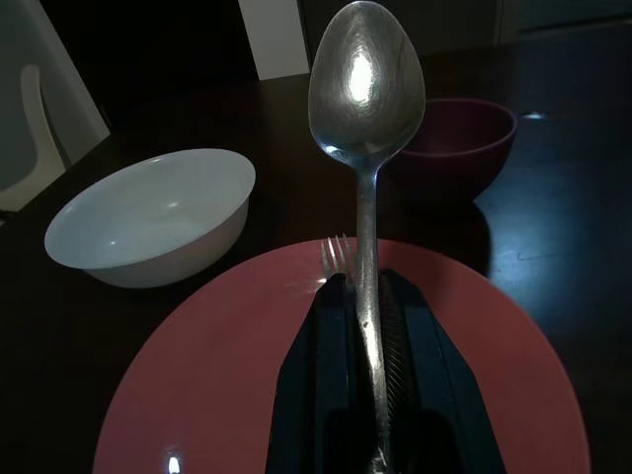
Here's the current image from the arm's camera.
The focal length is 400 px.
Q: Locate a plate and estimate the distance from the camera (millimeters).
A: x=198, y=396, 193 millimetres
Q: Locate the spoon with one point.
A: x=365, y=89
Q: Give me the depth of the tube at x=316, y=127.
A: I don't see any tube in this image.
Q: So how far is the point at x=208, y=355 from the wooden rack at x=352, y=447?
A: I can't tell, because I don't see any wooden rack.
